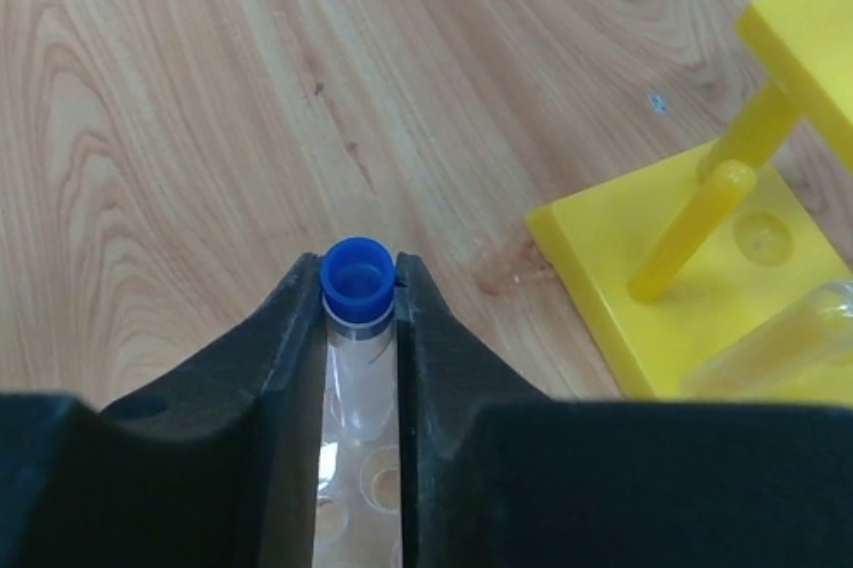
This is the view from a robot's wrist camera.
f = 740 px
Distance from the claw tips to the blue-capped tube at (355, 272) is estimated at 2 centimeters.
